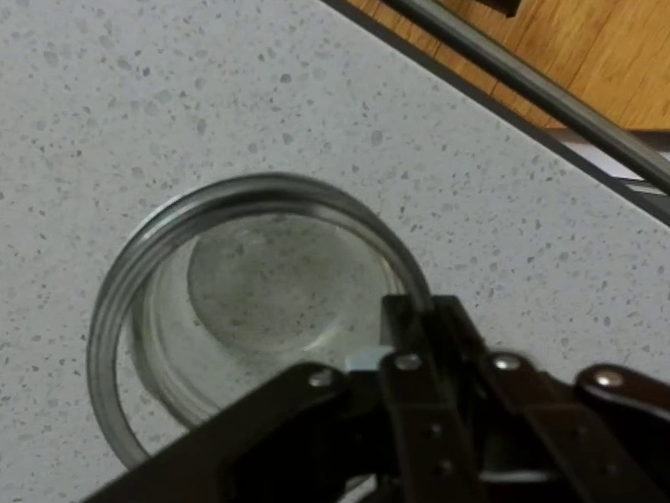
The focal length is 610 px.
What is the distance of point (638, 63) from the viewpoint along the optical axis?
124.8 cm

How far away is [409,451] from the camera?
9.2cm

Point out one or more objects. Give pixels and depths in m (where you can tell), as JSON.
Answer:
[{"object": "lid", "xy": [268, 188]}, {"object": "jar", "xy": [277, 283], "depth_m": 0.237}]

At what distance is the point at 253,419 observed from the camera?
0.345 feet

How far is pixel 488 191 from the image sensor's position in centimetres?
25.4

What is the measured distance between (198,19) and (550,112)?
208 mm

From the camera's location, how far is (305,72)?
0.23m

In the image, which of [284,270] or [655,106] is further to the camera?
[655,106]

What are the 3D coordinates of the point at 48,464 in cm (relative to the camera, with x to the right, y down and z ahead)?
(-11.2, 8.3, 23.2)

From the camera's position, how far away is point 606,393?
117mm

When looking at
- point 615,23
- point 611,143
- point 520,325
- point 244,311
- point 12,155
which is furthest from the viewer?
point 615,23

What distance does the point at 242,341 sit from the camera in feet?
0.78

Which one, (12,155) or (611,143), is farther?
(611,143)

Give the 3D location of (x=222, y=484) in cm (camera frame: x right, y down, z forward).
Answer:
(-1.7, 3.5, 9.0)

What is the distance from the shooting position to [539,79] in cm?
33.3

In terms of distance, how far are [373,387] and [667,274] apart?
0.21 meters

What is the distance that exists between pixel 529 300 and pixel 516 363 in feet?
0.48

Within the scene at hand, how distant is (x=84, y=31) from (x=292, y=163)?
0.08 m
